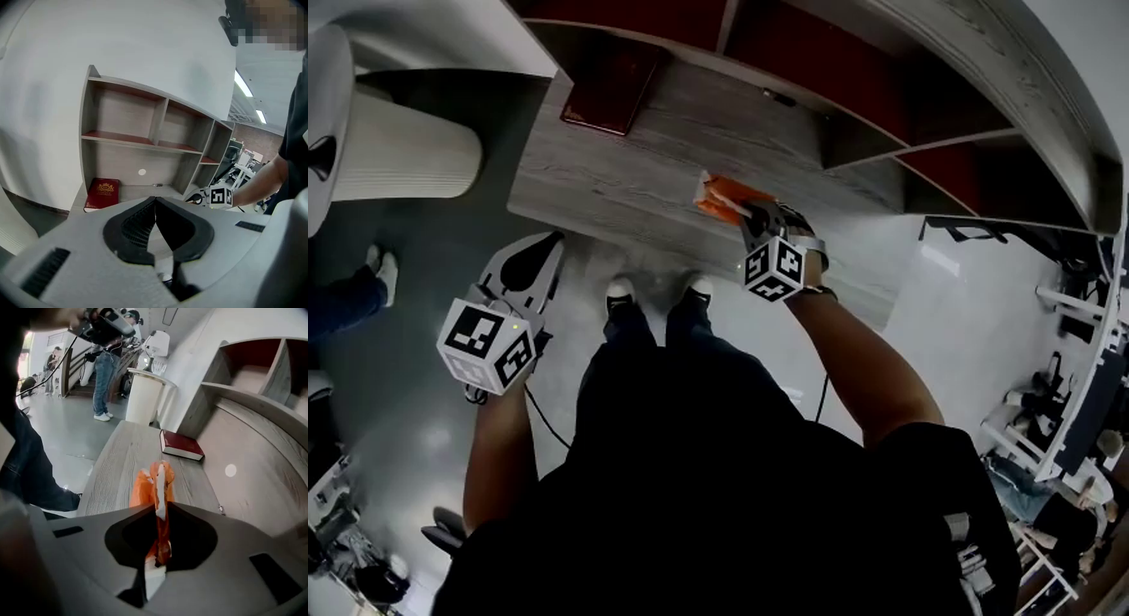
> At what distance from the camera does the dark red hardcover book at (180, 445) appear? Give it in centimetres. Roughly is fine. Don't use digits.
Forty-two centimetres
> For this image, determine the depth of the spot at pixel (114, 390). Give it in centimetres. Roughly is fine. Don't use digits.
Two hundred two centimetres
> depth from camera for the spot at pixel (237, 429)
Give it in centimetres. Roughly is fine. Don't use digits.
Twenty-five centimetres
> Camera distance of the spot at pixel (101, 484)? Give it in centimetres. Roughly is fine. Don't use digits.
Twenty-four centimetres
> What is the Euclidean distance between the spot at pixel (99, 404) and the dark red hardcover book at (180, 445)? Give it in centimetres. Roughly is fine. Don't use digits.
One hundred thirty-four centimetres
